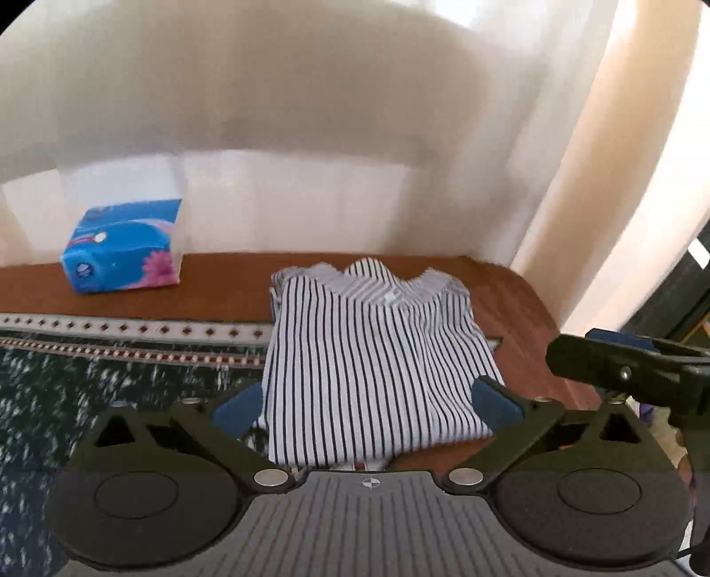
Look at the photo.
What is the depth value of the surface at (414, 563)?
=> 3.8 cm
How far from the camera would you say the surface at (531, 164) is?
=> 36.6 cm
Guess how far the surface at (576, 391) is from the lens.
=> 32.2 cm
